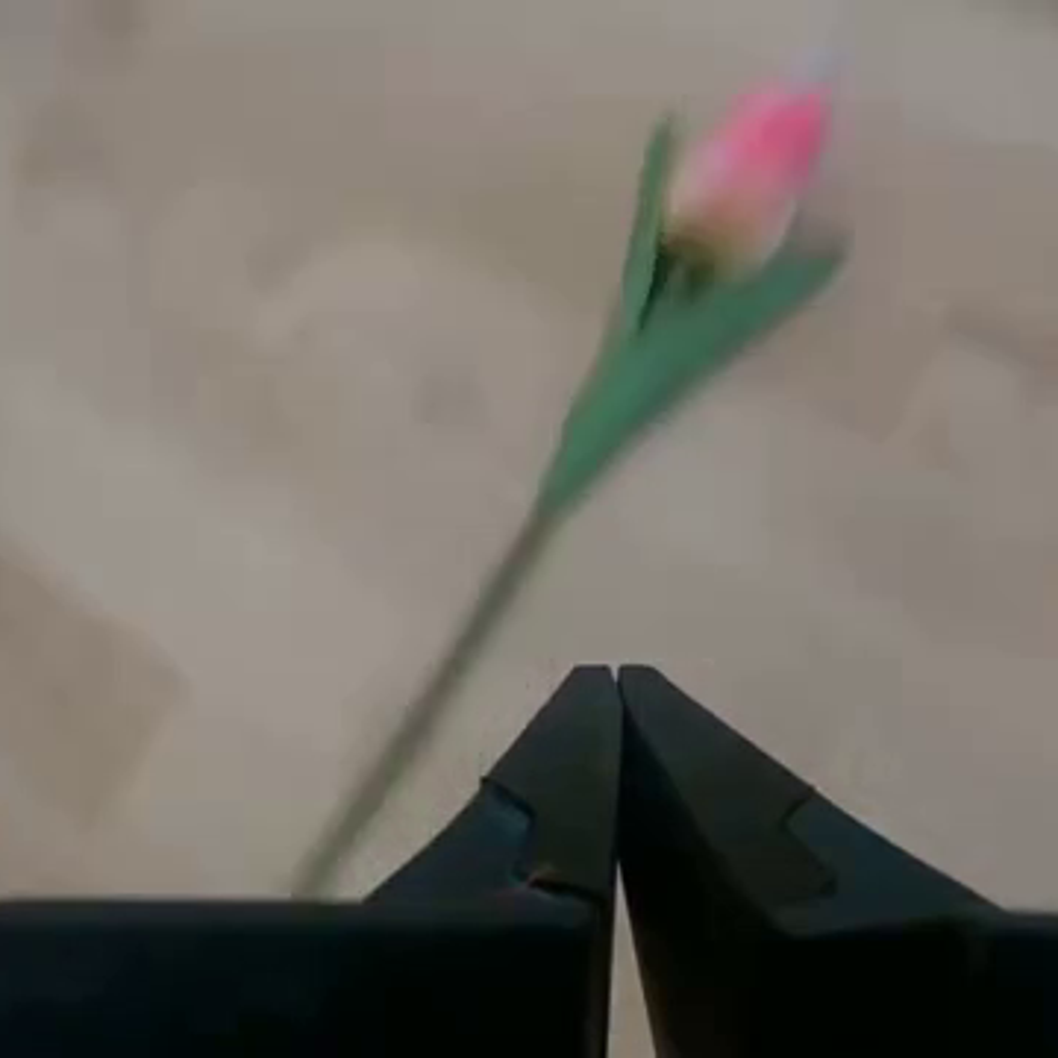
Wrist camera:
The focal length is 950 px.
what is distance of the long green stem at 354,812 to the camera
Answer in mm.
235
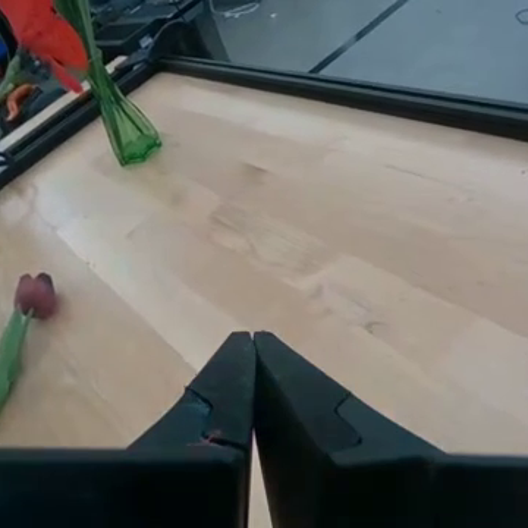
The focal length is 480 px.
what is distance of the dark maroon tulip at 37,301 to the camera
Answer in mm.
436
